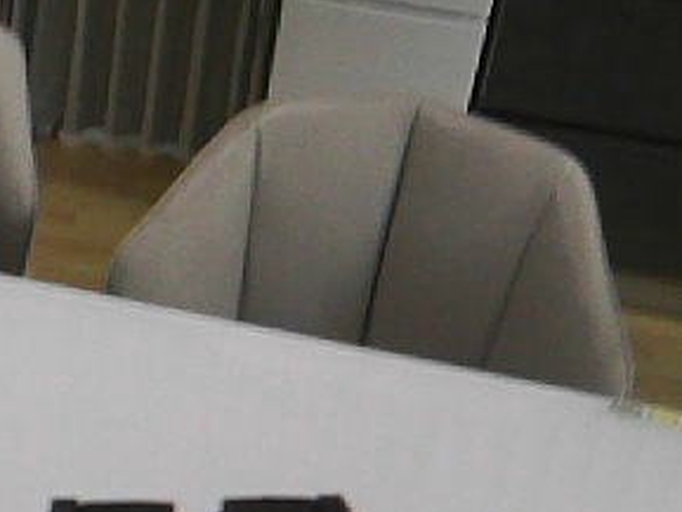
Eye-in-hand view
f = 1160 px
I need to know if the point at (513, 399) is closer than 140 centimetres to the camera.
Yes.
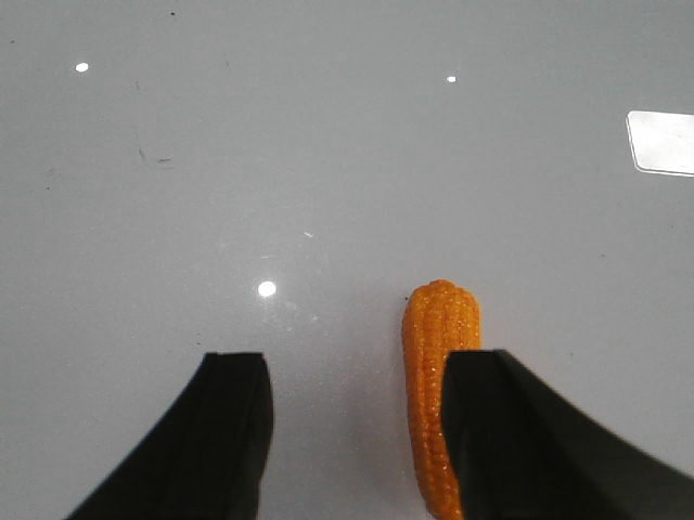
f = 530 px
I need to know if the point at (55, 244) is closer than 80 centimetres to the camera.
Yes.
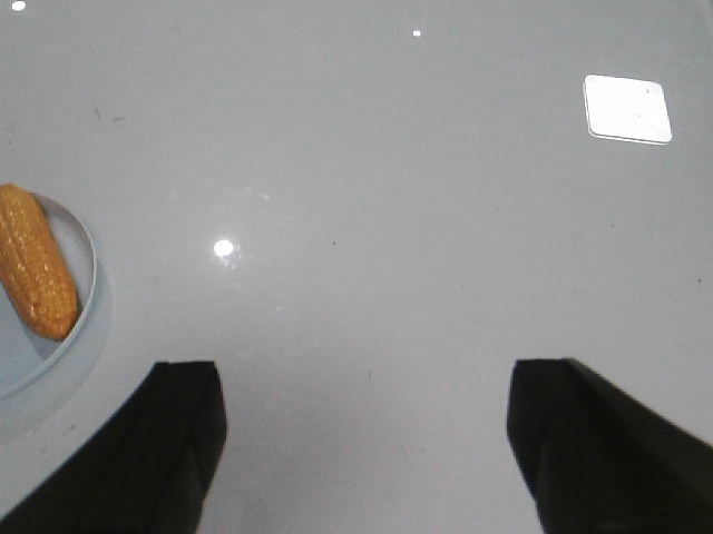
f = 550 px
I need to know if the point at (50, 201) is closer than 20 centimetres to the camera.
No.
